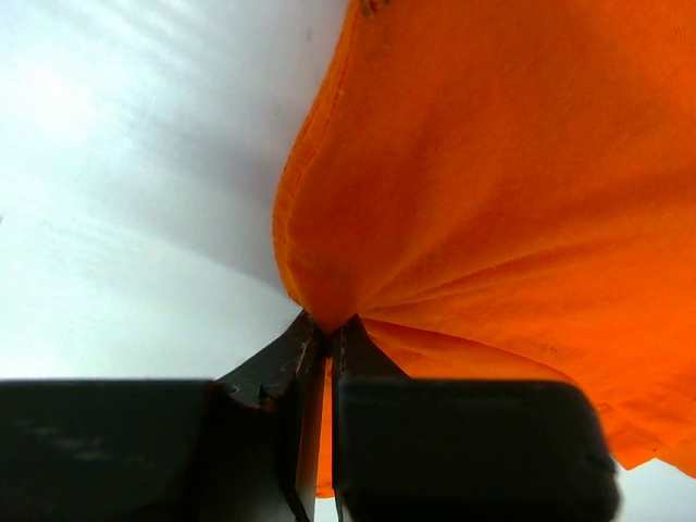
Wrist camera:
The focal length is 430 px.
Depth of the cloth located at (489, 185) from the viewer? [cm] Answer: About 12.7cm.
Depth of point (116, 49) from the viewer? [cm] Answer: About 9.4cm.
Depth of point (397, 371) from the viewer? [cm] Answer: About 8.7cm.
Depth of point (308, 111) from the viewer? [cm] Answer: About 10.7cm.
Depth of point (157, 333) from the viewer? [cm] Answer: About 15.5cm.
